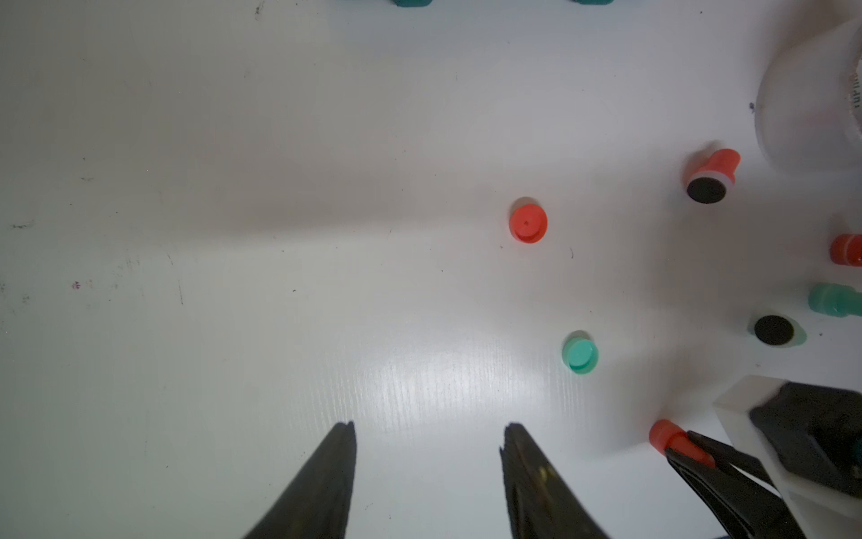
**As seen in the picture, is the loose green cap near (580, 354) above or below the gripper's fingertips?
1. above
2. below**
1

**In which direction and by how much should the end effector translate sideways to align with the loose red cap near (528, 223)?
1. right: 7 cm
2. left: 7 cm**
1

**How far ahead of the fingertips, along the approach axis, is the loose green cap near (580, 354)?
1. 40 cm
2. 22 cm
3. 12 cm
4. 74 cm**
3

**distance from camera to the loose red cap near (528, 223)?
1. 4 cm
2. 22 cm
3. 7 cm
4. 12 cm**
2

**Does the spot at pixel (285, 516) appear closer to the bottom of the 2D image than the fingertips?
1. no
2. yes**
2

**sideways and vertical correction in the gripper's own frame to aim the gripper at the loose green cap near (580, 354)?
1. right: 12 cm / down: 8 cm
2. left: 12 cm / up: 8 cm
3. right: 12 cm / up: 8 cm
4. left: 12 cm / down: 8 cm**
1

